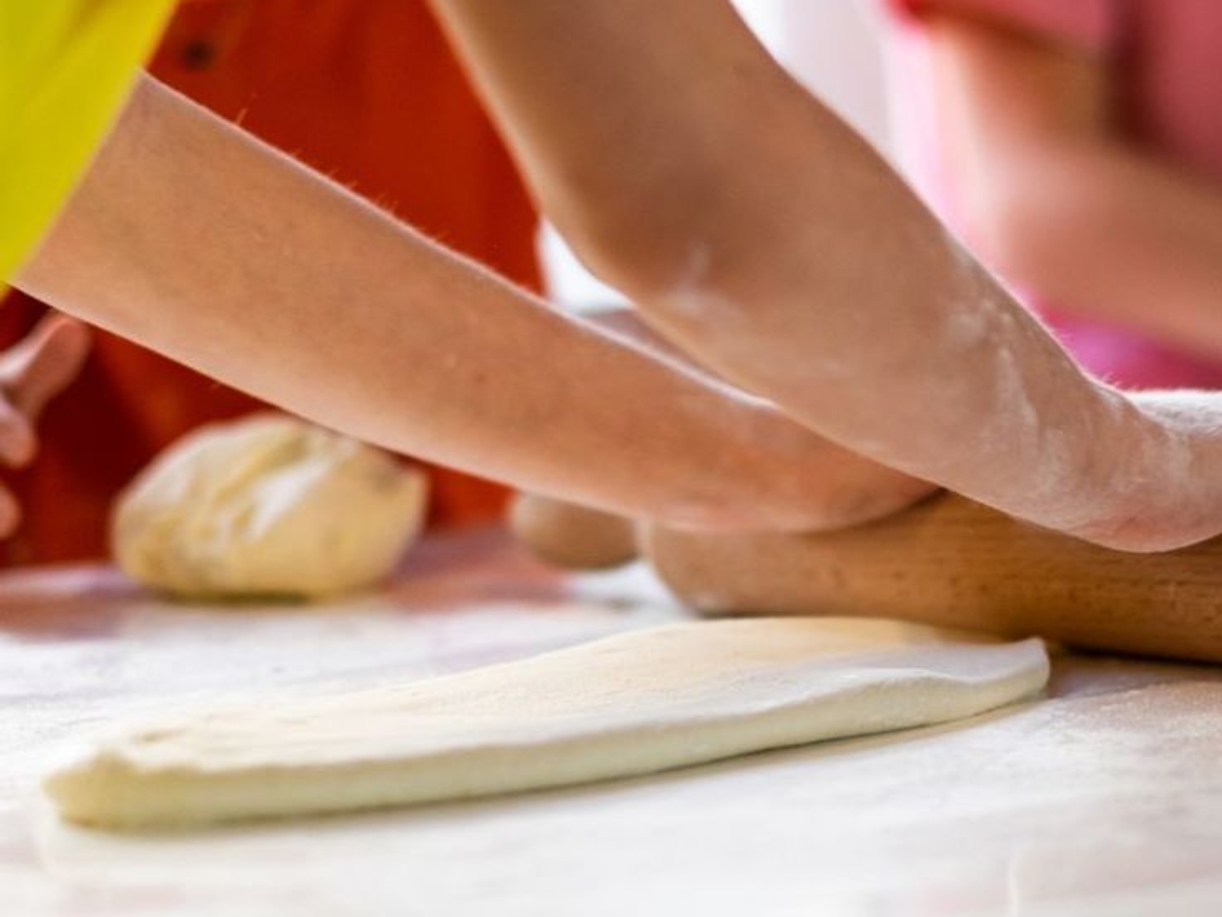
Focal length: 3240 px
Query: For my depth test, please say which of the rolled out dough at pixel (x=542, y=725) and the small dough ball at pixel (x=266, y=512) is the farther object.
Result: The small dough ball.
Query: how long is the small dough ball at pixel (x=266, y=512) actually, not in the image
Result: 8.3 centimeters.
